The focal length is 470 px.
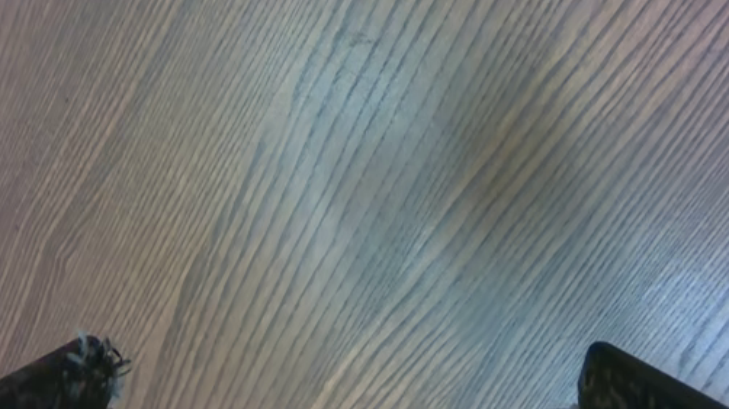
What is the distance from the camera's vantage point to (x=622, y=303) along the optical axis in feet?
0.940

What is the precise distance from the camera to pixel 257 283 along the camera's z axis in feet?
1.036

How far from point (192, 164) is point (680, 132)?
295 mm

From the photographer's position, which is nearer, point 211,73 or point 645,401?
point 645,401

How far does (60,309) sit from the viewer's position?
341 mm

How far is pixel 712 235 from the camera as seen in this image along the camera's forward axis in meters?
0.274

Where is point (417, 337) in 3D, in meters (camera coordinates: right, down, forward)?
(0.034, 0.086, 0.307)

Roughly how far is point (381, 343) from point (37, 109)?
285mm

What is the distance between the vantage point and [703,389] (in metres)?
0.289

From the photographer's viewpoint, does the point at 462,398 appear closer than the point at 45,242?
Yes

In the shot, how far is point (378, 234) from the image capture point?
11.78 inches

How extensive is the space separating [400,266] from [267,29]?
169 millimetres

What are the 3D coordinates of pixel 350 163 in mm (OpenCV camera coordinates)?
(-9, -26, 294)

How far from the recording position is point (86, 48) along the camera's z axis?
305mm

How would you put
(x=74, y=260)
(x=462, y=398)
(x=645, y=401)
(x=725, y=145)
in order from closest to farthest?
(x=645, y=401)
(x=725, y=145)
(x=462, y=398)
(x=74, y=260)

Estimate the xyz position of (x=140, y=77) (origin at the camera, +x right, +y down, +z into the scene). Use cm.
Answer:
(-14.8, -8.4, 30.4)

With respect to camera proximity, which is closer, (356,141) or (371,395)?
(356,141)

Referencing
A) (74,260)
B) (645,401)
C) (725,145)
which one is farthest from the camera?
(74,260)

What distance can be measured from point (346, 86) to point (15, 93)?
0.235 metres

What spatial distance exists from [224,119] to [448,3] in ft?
0.508

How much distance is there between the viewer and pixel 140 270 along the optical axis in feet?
1.071

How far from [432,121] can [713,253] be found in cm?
17.9

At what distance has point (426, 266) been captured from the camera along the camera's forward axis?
298 millimetres
